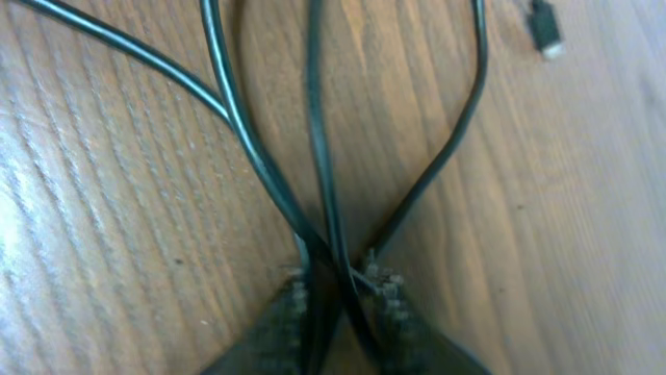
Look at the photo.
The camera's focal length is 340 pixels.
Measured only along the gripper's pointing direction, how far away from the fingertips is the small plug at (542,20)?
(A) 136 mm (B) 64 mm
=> A
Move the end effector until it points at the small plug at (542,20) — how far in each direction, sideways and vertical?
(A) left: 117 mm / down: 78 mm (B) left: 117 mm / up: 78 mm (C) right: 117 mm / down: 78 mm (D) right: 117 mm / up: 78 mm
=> D
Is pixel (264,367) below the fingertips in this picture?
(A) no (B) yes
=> B
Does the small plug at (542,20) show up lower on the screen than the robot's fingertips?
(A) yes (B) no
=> B
